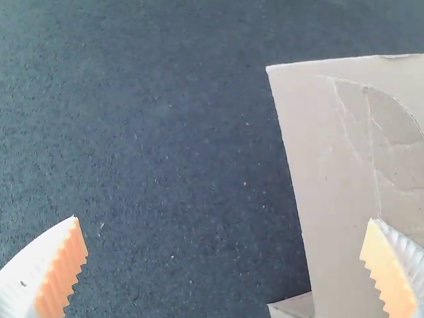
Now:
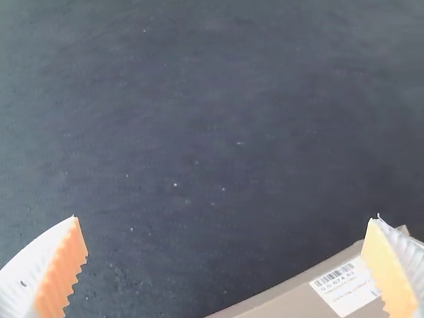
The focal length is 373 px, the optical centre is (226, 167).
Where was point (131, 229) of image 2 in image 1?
[243, 183]
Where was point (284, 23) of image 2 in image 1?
[399, 21]
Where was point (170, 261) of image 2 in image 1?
[281, 226]
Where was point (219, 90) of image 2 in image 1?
hidden
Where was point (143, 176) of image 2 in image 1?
[264, 128]
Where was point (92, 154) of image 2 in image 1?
[207, 92]
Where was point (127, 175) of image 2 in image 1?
[245, 123]
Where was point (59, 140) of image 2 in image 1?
[165, 68]
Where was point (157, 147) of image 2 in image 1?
hidden
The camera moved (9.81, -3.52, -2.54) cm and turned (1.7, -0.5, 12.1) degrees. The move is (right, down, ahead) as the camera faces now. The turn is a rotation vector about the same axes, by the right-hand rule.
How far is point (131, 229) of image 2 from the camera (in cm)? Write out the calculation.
In image 1: (243, 183)
Lens distortion: too large to triangulate
Depth by eye ~ 30.1 cm
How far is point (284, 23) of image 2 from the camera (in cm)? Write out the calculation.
In image 1: (399, 21)
Lens distortion: too large to triangulate
Depth by eye ~ 37.7 cm
